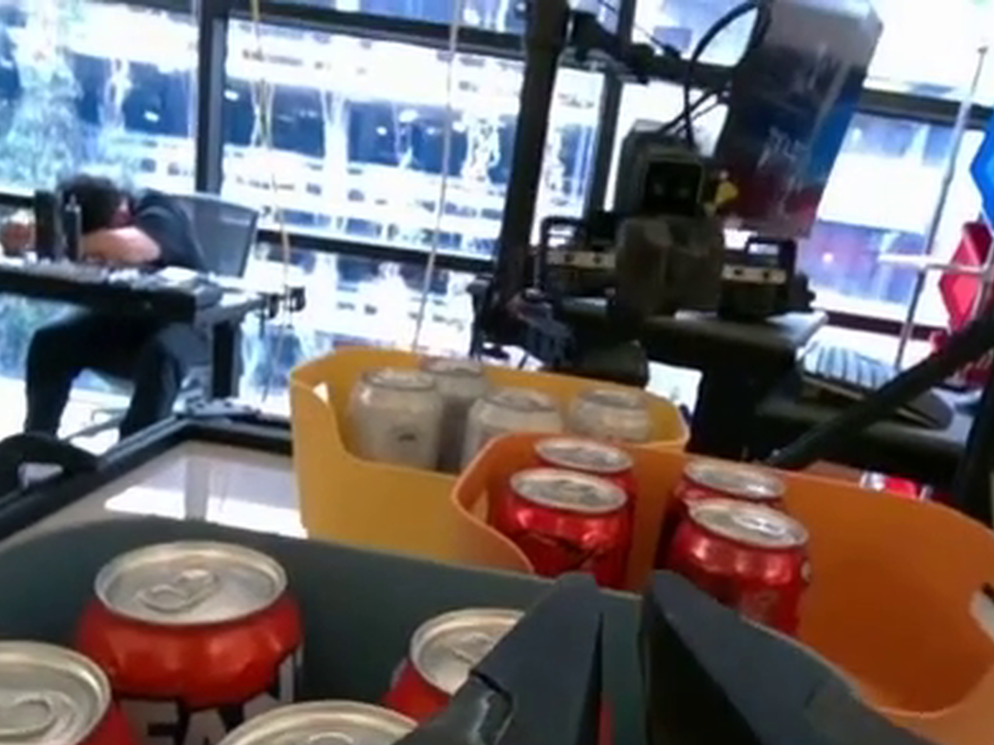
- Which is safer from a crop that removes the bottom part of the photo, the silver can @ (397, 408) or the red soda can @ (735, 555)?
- the silver can
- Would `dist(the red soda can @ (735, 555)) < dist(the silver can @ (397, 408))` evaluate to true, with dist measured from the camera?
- yes
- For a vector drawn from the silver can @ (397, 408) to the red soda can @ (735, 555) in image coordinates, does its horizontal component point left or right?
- right
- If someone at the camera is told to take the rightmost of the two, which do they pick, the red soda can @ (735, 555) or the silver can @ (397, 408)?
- the red soda can
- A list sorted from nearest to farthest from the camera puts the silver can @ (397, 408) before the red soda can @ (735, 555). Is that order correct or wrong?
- wrong
